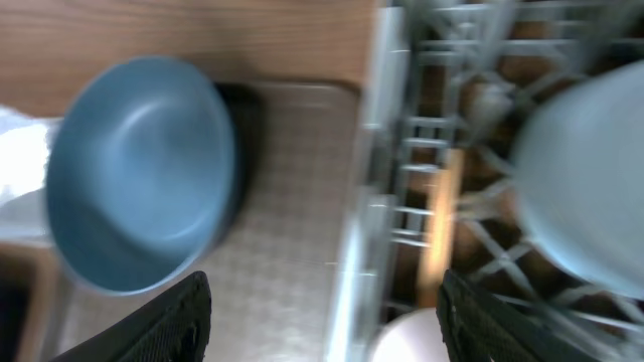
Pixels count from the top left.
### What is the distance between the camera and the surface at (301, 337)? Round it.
0.26 m.

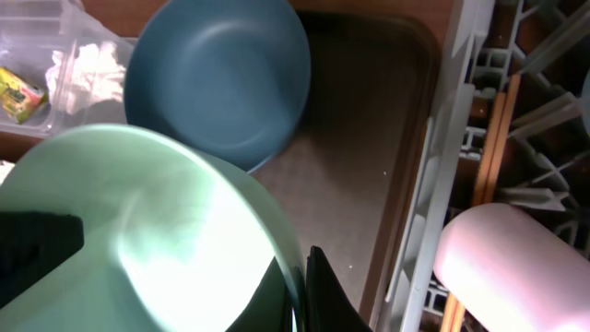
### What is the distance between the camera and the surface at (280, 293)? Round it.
0.07 m.

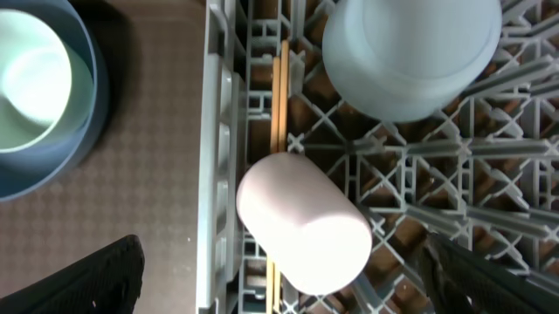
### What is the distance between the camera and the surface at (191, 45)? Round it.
0.28 m.

